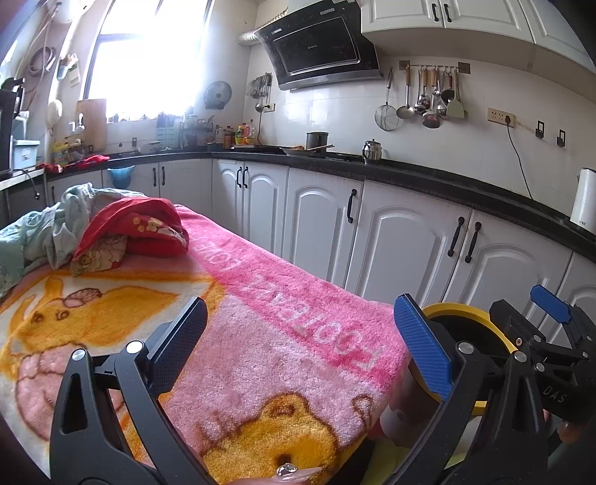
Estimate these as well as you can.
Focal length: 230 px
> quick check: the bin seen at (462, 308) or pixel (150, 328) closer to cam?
Pixel (150, 328).
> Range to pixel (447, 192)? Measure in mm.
About 561 millimeters.
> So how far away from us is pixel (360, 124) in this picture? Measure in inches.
About 50.6 inches.
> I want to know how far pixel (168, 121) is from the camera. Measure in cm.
About 162.1 centimeters.
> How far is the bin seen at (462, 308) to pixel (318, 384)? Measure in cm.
About 38.6 centimeters.
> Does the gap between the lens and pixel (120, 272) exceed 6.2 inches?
Yep.
